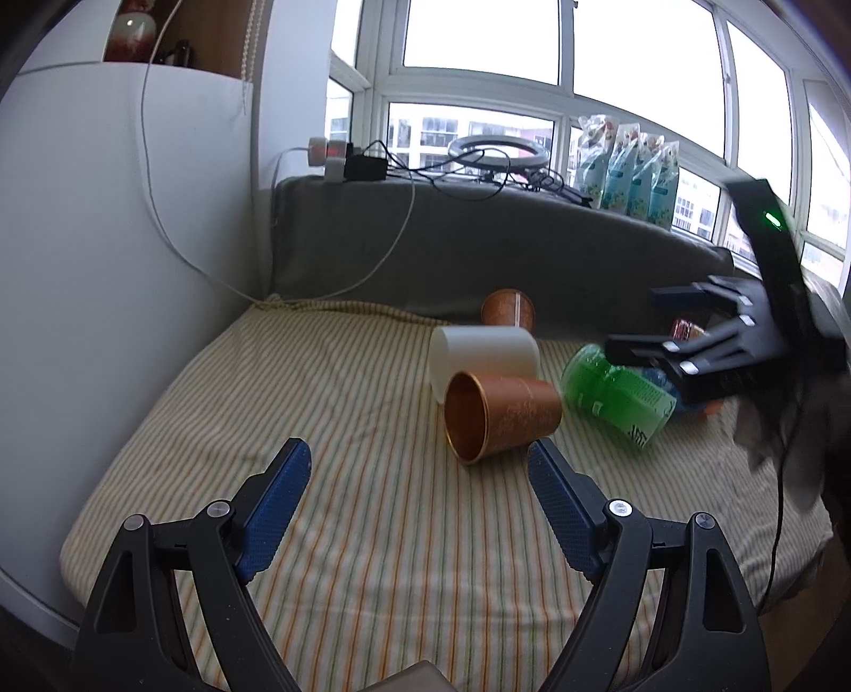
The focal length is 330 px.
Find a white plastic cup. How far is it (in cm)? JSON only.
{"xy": [509, 352], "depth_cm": 29.5}
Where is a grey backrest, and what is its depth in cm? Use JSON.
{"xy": [586, 268], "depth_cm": 45.8}
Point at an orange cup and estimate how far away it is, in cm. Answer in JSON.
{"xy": [492, 414], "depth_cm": 22.7}
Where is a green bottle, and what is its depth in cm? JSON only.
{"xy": [616, 395], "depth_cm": 27.2}
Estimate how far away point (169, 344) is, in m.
0.332
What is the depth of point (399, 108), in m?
0.999
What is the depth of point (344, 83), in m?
0.778
